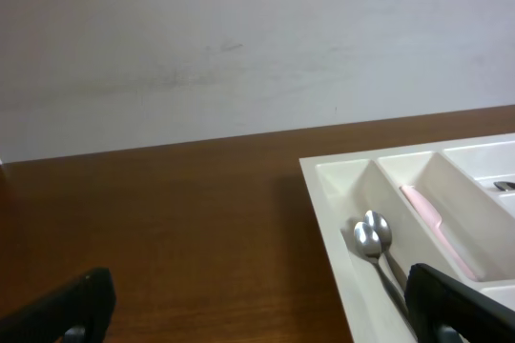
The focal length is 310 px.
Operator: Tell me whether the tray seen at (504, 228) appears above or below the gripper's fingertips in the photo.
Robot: In the photo, the tray seen at (504, 228) is above the gripper's fingertips.
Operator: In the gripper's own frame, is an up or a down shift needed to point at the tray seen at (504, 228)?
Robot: The gripper should go down.
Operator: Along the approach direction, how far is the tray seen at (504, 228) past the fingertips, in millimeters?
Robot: Looks like 159 millimeters.
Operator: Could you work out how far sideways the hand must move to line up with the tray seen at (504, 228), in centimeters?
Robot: From here, 22.1 centimeters right.
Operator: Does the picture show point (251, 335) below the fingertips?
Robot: Yes.
